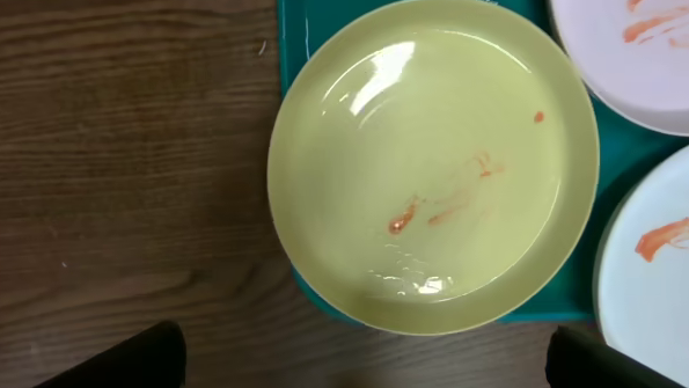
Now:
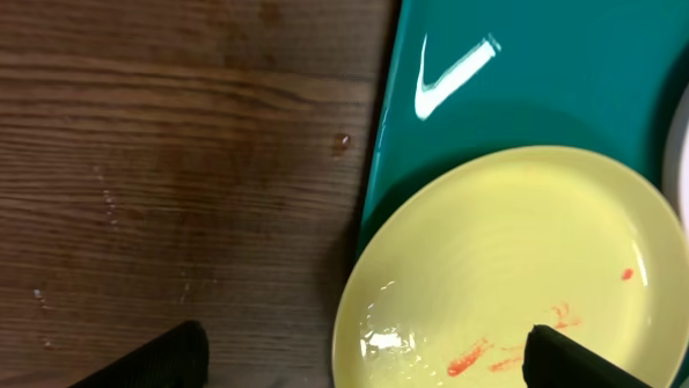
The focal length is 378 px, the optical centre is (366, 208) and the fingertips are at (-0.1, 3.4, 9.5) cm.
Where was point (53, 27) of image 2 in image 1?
out of view
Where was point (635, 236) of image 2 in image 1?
[536, 79]
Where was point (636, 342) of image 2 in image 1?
[561, 182]
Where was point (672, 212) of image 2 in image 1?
[558, 46]
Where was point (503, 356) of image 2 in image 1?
[437, 209]
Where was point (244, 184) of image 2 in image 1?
[187, 97]
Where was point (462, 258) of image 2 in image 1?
[376, 121]
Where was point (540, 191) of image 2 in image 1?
[436, 48]
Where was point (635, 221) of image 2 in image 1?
[531, 64]
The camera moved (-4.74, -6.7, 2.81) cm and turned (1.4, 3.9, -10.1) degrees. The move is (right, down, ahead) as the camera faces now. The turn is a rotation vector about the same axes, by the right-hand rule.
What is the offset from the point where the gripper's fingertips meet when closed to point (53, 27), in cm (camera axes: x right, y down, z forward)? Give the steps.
Same point in image 1: out of view, so can't triangulate
Depth by eye ≈ 16.8 cm
Right of the camera ≈ -14.1 cm
Down from the camera ≈ -8.2 cm
From the fingertips = (right, down, depth) - fingertips = (-14.1, -8.2, 16.8) - (-0.1, 3.4, 9.5) = (-14.0, -11.6, 7.3) cm
If I closed now, would that point be between the fingertips? no
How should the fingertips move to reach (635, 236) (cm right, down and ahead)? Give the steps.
Same point in image 1: (536, 79)
Lens distortion: small
Without the rotation = (536, 79) rotated by (-1.4, -3.9, 10.1) degrees = (523, 121)
Shift in y = 121 - 236 = -115 px
Pixels from centre = 121 - 208 = -87 px
Depth = (focal length * move down - pixels from centre * move ahead) / shift = (378 * (-6.7) - (-87) * 2.81) / (-115) = (-2532.6 - (-244.47)) / (-115) = -2288.13 / (-115) = 19.9 cm
Right of the camera = (x - centre x) * depth / focal length = (635 - 366) * 19.9 / 378 = 14.2 cm
Down from the camera = (y - centre y) * depth / focal length = (236 - 208) * 19.9 / 378 = 1.5 cm
From the fingertips = (right, down, depth) - fingertips = (14.2, 1.5, 19.9) - (-0.1, 3.4, 9.5) = (14.3, -1.9, 10.4) cm
If I closed now, would that point be between the fingertips? no
